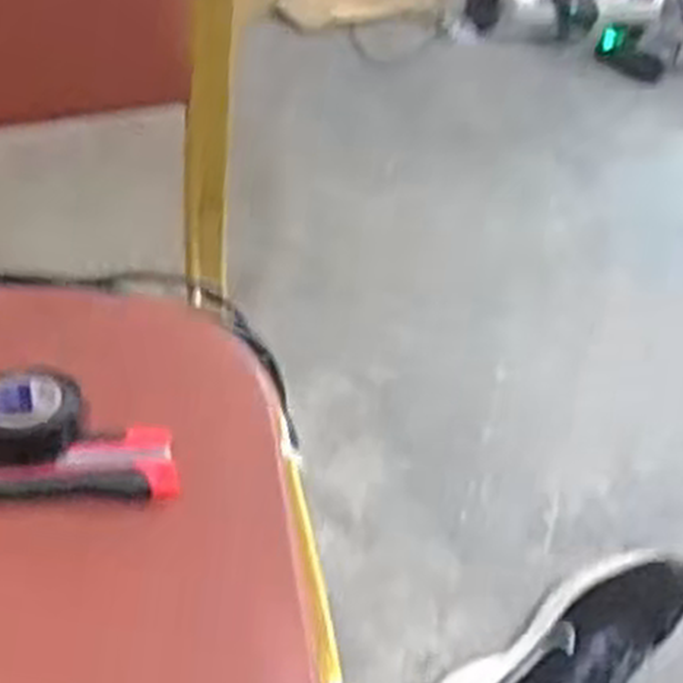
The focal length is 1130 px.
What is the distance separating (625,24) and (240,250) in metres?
0.661

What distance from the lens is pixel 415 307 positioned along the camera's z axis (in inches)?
51.23

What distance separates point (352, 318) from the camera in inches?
50.29

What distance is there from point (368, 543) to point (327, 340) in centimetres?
24.1

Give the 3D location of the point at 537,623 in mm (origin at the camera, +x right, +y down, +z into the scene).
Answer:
(162, 235, 938)

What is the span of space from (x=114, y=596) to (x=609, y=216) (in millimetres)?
1001

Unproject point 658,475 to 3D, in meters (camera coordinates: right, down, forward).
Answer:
(0.325, 0.143, 1.218)

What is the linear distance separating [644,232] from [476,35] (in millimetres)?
396

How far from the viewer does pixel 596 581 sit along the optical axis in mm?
928

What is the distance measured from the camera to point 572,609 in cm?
92.3

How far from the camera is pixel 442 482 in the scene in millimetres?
1171

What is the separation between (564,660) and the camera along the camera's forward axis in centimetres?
89.8

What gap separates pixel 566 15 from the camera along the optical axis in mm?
1612

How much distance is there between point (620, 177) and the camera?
4.802ft

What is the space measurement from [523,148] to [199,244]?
80.9 centimetres

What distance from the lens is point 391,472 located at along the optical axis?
1173mm

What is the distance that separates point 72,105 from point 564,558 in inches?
26.86

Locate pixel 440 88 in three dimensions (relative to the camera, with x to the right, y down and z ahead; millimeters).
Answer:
(114, -303, 1494)
